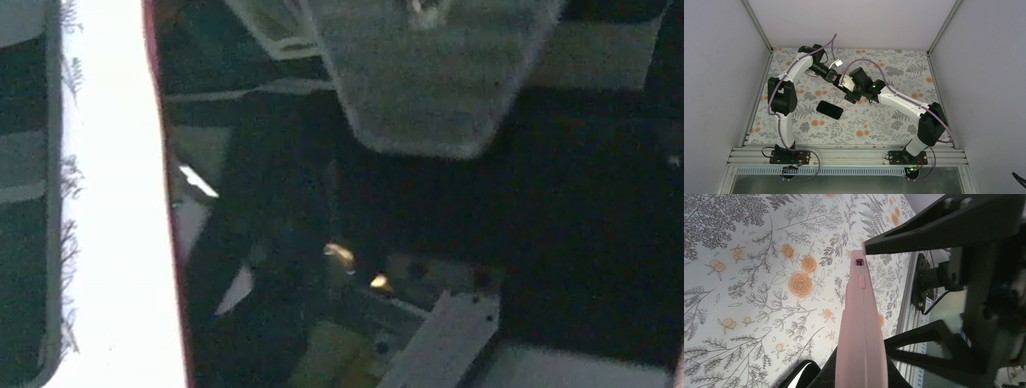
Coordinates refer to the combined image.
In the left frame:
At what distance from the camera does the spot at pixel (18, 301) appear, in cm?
About 22.2 centimetres

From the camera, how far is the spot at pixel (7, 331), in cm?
About 21.9 centimetres

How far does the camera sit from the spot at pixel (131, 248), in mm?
About 244 millimetres

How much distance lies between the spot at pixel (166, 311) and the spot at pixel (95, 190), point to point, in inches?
About 2.0 inches

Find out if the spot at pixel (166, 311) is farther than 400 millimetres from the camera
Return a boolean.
False

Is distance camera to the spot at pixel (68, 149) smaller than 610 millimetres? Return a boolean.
True

